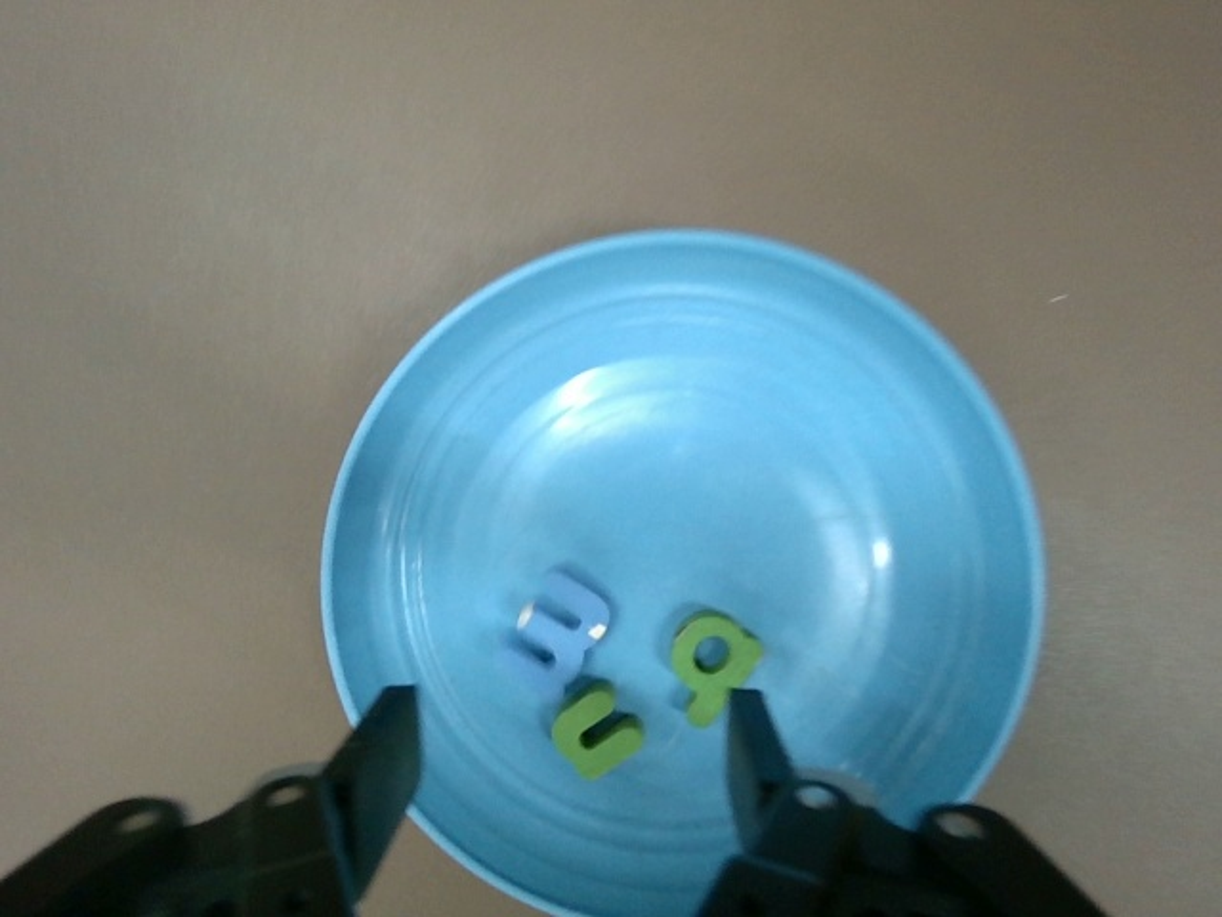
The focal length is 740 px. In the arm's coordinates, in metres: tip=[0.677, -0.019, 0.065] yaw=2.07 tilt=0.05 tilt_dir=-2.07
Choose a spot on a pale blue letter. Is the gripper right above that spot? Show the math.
Pale blue letter: at (564, 621)
Where the gripper would land: (588, 662)
Error right in the picture ≈ -0.007 m
Error up in the picture ≈ 0.012 m
Picture right, in the arm's axes = (cos(yaw), sin(yaw)) = (cos(2.07), sin(2.07)) = (-0.479, 0.878)
Picture up, in the arm's axes = (-sin(yaw), cos(yaw)) = (-0.878, -0.479)
Move = error right × picture right + error up × picture up = -0.007 × (-0.479, 0.878) + 0.012 × (-0.878, -0.479) = (-0.007, -0.012) m
Target = tip + move = (0.677, -0.019) + (-0.007, -0.012) = (0.670, -0.031) m
Distance to move = √((-0.007)² + (-0.012)²) = 0.014 m
Lined up (within 0.02 m)? 0.014 < 0.02, so yes
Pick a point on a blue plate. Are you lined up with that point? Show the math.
Blue plate: at (764, 440)
Where the gripper would land: (588, 662)
Error right in the picture ≈ 0.054 m
Error up in the picture ≈ 0.066 m
Picture right, in the arm's axes = (cos(yaw), sin(yaw)) = (cos(2.07), sin(2.07)) = (-0.479, 0.878)
Picture up, in the arm's axes = (-sin(yaw), cos(yaw)) = (-0.878, -0.479)
Move = error right × picture right + error up × picture up = 0.054 × (-0.479, 0.878) + 0.066 × (-0.878, -0.479) = (-0.084, 0.016) m
Target = tip + move = (0.677, -0.019) + (-0.084, 0.016) = (0.593, -0.003) m
Distance to move = √((-0.084)² + 0.016²) = 0.086 m
Lined up (within 0.02 m)? 0.086 ≥ 0.02, so no
